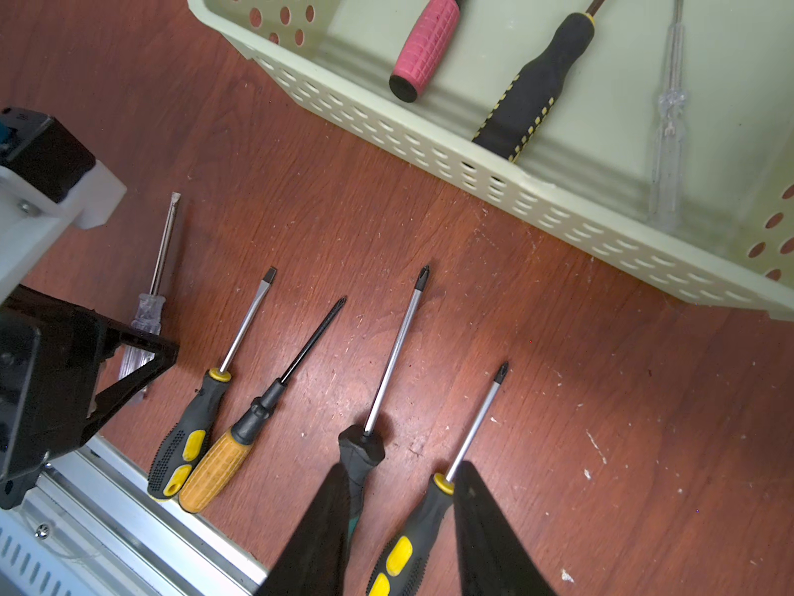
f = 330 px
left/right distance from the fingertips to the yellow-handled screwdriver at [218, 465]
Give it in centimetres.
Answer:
Maybe 11.9 cm left.
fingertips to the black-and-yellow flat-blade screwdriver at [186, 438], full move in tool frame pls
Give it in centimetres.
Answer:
You'd move 14.2 cm left, 8.3 cm down and 8.8 cm forward.
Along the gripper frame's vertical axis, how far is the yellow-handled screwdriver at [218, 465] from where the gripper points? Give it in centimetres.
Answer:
The up/down offset of the yellow-handled screwdriver at [218, 465] from the tool axis, in gripper coordinates, is 9.4 cm down.
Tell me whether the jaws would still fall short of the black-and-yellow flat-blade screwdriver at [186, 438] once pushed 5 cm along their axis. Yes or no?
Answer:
yes
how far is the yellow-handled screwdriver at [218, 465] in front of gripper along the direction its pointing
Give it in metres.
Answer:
About 0.078 m along the axis.
